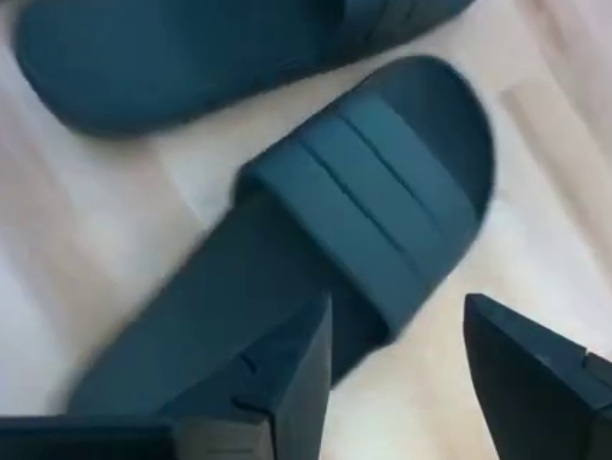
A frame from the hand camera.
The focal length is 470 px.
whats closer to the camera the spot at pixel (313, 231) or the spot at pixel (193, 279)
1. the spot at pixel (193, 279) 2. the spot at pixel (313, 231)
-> 2
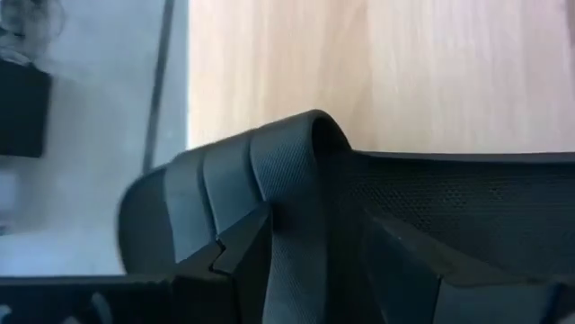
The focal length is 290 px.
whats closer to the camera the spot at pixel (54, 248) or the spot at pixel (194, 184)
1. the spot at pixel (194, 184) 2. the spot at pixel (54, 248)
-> 1
